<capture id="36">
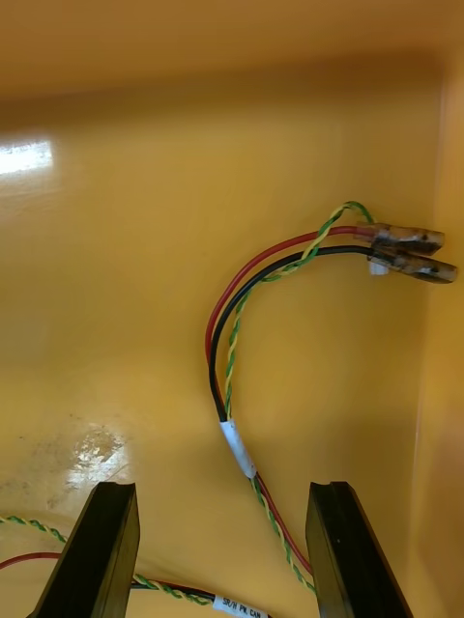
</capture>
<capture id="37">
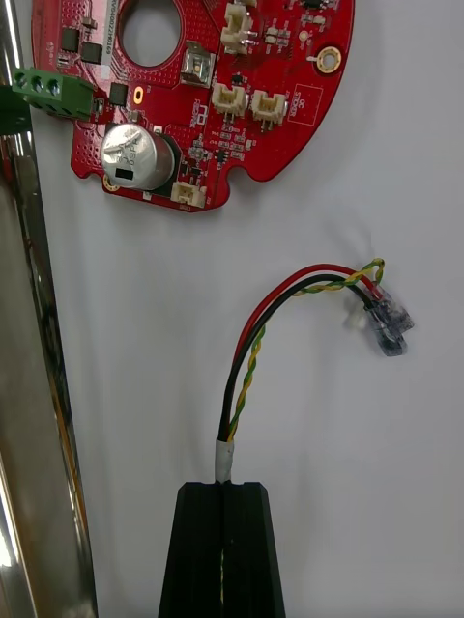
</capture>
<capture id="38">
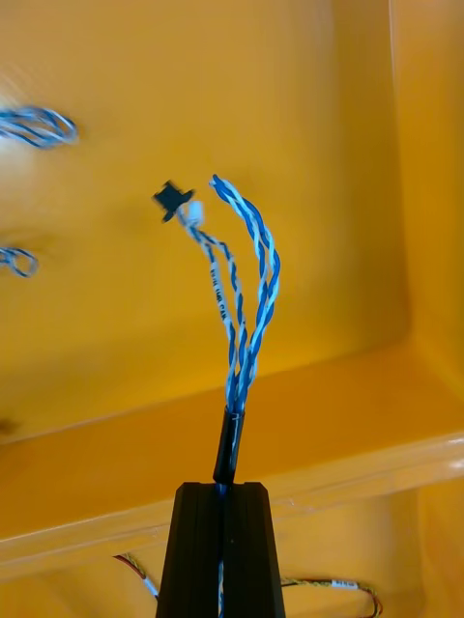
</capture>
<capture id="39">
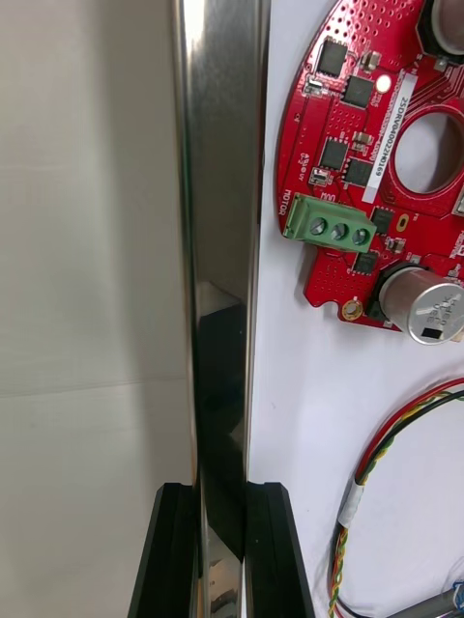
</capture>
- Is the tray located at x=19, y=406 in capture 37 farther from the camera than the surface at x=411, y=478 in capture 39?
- No.
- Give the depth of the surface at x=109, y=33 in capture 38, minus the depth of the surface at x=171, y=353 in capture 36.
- 0.028 m.
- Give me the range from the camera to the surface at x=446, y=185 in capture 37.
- 0.119 m.
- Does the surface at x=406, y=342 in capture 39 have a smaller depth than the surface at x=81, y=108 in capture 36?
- No.
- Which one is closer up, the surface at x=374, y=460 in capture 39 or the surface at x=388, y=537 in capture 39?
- The surface at x=374, y=460 in capture 39.
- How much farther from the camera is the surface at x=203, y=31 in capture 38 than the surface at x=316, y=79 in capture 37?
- 0.051 m.
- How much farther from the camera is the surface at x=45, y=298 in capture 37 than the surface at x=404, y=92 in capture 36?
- 0.036 m.
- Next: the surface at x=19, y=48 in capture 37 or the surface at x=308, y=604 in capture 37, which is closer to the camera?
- The surface at x=19, y=48 in capture 37.
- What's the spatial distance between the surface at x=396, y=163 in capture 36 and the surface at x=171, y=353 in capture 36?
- 0.084 m.
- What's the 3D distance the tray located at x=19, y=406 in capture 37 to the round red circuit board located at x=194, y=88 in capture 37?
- 0.113 m.
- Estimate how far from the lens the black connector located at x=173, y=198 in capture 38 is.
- 0.176 m.
